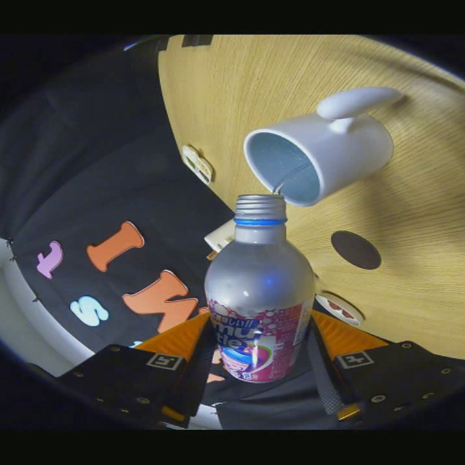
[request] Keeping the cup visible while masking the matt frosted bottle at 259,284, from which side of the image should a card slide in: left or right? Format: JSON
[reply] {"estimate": "left"}
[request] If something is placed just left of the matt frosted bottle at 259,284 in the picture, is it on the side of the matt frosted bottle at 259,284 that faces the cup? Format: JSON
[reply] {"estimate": "no"}
